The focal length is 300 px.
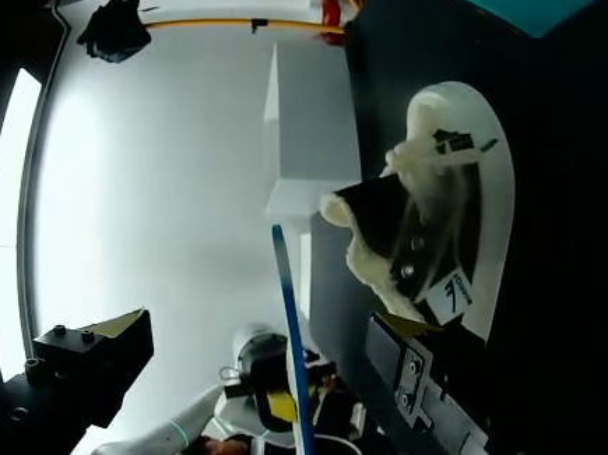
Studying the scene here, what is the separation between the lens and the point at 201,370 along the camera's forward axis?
161.6cm

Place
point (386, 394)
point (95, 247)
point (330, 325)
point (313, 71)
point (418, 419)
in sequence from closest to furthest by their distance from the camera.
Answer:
point (418, 419) → point (386, 394) → point (313, 71) → point (330, 325) → point (95, 247)

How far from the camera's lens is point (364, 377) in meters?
0.448

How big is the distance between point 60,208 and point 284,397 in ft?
6.629

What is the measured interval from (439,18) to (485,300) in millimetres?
271

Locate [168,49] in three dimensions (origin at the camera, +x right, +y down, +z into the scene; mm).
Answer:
(-903, -1241, 1618)

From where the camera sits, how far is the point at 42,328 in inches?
54.97

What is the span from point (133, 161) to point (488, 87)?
1859 mm

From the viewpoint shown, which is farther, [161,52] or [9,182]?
[161,52]

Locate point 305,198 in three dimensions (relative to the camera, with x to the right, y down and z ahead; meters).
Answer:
(0.003, -0.059, 0.609)

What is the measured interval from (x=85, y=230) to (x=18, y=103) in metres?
1.030

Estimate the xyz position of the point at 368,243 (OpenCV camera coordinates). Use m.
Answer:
(0.042, 0.010, 0.188)

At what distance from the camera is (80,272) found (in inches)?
58.52

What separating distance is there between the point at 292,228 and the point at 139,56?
1.620 m

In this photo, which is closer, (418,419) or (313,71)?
(418,419)

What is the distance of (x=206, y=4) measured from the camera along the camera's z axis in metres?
1.680

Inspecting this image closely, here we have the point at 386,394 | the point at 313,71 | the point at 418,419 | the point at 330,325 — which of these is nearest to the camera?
the point at 418,419

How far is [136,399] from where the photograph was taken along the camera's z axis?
1511mm

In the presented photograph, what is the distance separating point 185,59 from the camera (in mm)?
1639

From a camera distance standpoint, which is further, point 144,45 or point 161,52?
point 161,52

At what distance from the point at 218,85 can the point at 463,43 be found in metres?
1.783

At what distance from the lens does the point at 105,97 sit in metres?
1.542

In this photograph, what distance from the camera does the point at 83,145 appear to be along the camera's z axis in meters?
1.509
